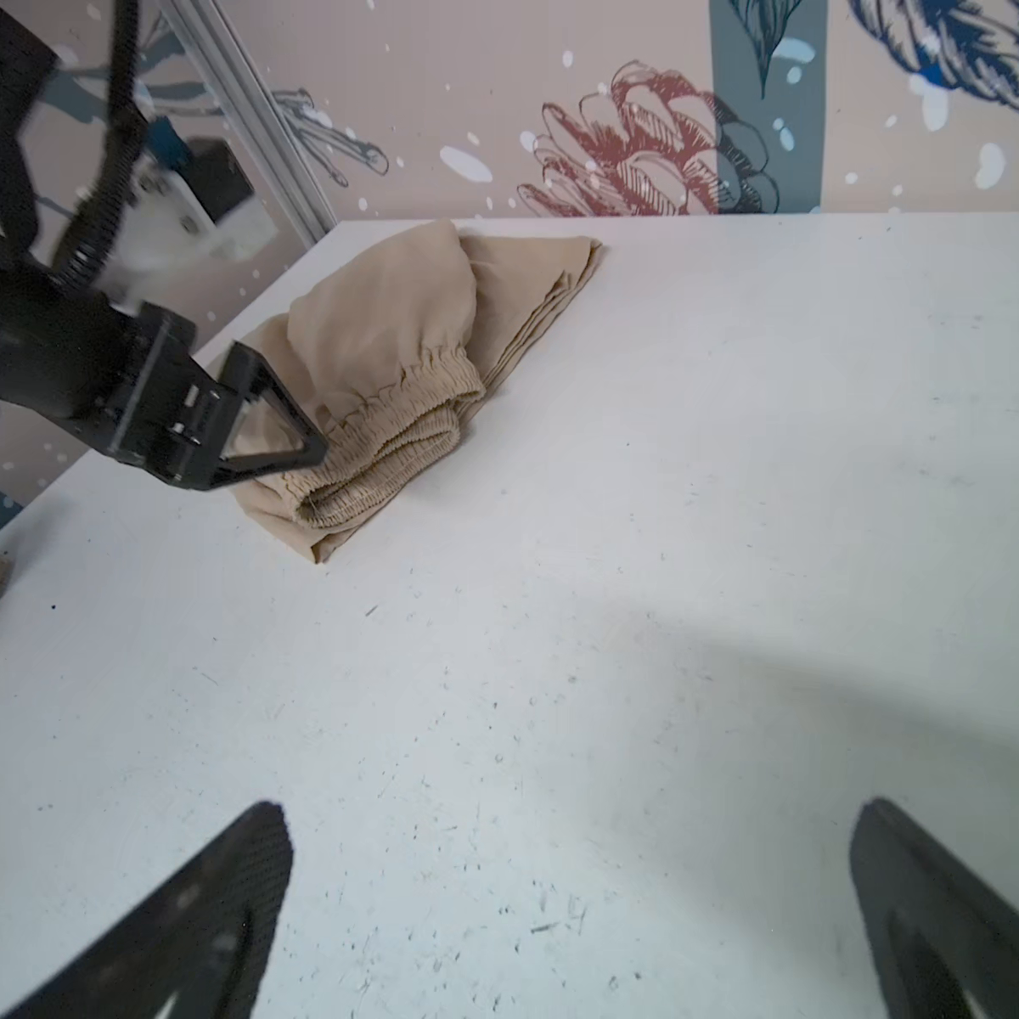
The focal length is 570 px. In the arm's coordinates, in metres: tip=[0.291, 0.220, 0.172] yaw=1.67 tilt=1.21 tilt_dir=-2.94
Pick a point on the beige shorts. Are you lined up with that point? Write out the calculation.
Beige shorts: pixel (396, 353)
Spot straight below the gripper: (687, 946)
Gap right in the image ≈ -0.173 m
Gap up in the image ≈ 0.359 m
Image right, in the arm's axes = (cos(yaw), sin(yaw)) = (cos(1.67), sin(1.67)) = (-0.099, 0.995)
Image up, in the arm's axes = (-sin(yaw), cos(yaw)) = (-0.995, -0.099)
Move = gap right × image right + gap up × image up = -0.173 × (-0.099, 0.995) + 0.359 × (-0.995, -0.099) = (-0.340, -0.208) m
New position = tip + move = (0.291, 0.220) + (-0.340, -0.208) = (-0.049, 0.012) m
Distance to move = √((-0.340)² + (-0.208)²) = 0.399 m
Lined up (within 0.02 m)? 0.399 ≥ 0.02, so no
